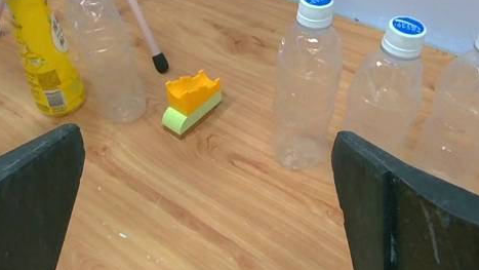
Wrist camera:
Prompt: If you cut out the bottle seen at <310, 48> and the orange-and-green block seen at <193, 90> and pasted them in a row reversing their left-to-right order, which would be leftmost, the orange-and-green block seen at <193, 90> or the bottle seen at <310, 48>?
A. the orange-and-green block
B. the bottle
Response: B. the bottle

Prompt: If I exchange the positions of the bottle seen at <310, 48> and the orange-and-green block seen at <193, 90>, which way does the orange-and-green block seen at <193, 90> travel in this photo, right or left?
A. left
B. right
Response: B. right

